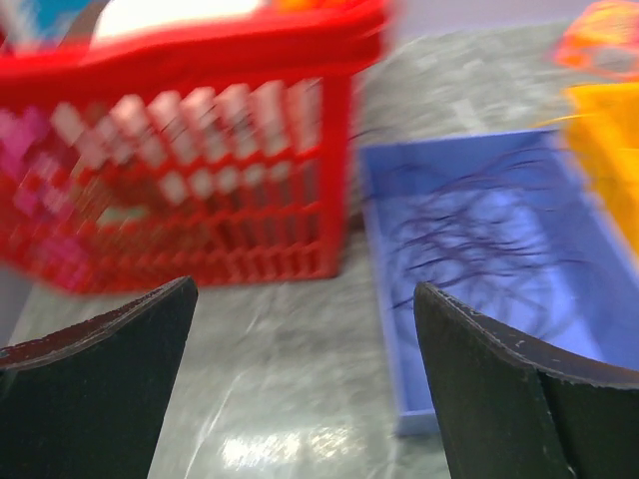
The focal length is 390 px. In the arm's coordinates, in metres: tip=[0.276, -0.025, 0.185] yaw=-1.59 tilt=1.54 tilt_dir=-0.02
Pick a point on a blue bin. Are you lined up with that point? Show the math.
Blue bin: pixel (400, 174)
Where the gripper would land, going straight down: (331, 411)
Error right in the image ≈ 0.071 m
Error up in the image ≈ 0.200 m
Image right, in the arm's axes = (cos(yaw), sin(yaw)) = (cos(-1.59), sin(-1.59)) = (-0.019, -1.000)
Image up, in the arm's axes = (-sin(yaw), cos(yaw)) = (1.000, -0.019)
Move = error right × image right + error up × image up = 0.071 × (-0.019, -1.000) + 0.200 × (1.000, -0.019) = (0.199, -0.075) m
New position = tip + move = (0.276, -0.025) + (0.199, -0.075) = (0.475, -0.100) m
Distance to move = √(0.199² + (-0.075)²) = 0.213 m
Lined up (within 0.02 m)? 0.213 ≥ 0.02, so no
